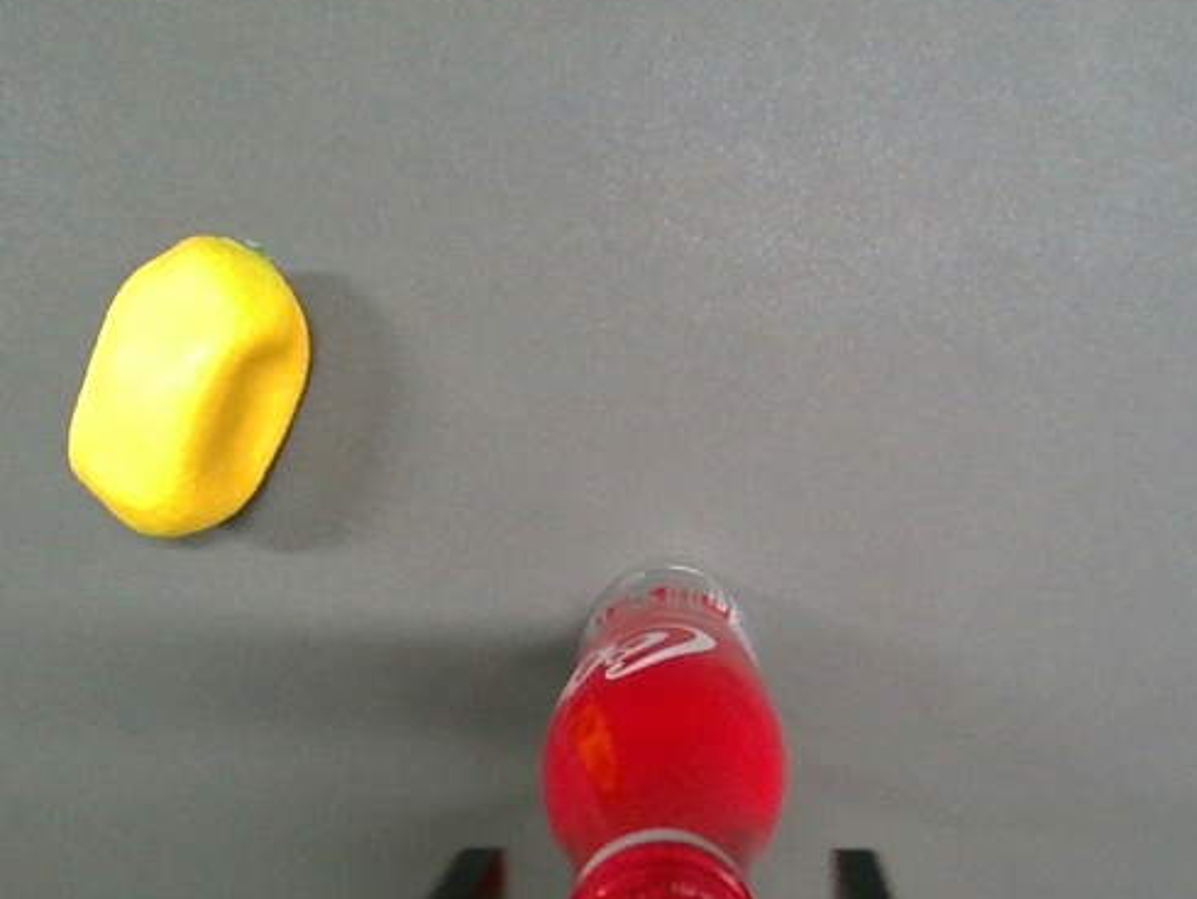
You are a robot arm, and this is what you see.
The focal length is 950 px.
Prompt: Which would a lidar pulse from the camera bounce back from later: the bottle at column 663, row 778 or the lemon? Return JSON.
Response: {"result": "the lemon"}

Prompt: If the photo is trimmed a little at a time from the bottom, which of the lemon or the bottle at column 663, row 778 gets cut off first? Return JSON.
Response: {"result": "the bottle"}

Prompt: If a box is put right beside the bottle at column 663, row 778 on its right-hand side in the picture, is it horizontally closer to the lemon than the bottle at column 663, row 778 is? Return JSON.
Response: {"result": "no"}

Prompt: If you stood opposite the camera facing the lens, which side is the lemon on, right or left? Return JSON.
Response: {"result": "right"}

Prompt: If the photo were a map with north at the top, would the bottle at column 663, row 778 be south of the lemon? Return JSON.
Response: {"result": "yes"}

